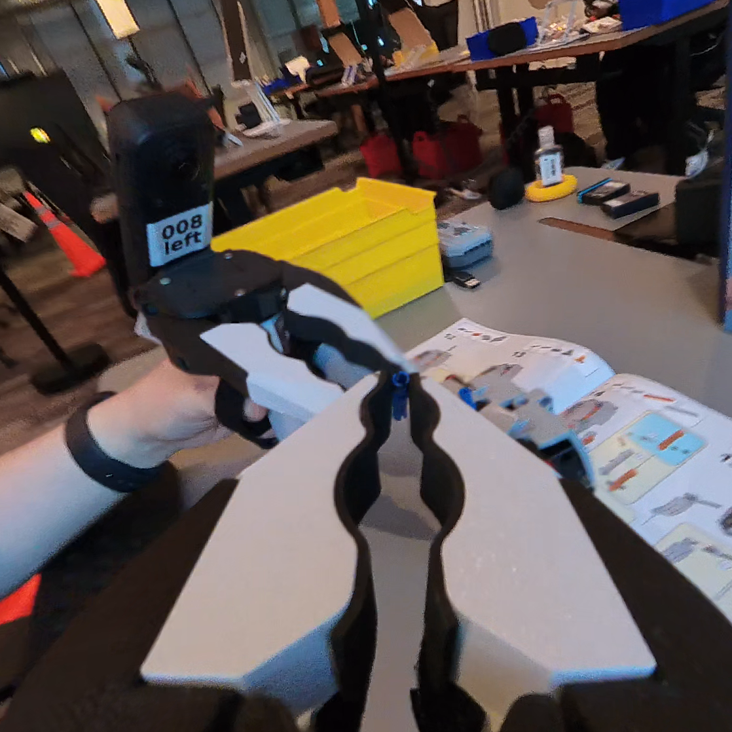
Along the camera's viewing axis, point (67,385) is 281 centimetres out.
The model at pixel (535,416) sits 20 centimetres from the camera.
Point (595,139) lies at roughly 361 centimetres from the camera.
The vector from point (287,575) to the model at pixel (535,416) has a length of 15 centimetres.
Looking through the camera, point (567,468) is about 19 centimetres away.
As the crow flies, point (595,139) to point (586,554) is 415 centimetres.
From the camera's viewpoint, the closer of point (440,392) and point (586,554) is point (586,554).
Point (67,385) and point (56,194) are 117 centimetres apart.
